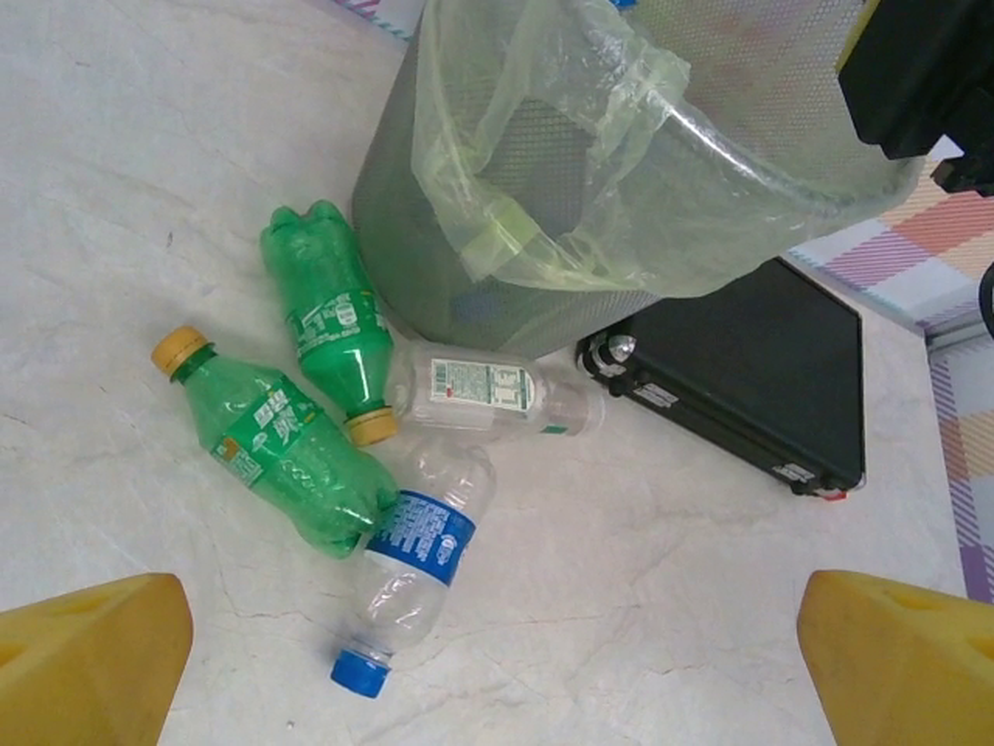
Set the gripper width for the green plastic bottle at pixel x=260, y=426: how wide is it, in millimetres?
roughly 57 mm
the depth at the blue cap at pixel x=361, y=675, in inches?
I'd say 13.3 in.
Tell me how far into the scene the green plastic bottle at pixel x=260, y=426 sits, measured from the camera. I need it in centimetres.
Looks like 33.2 cm.
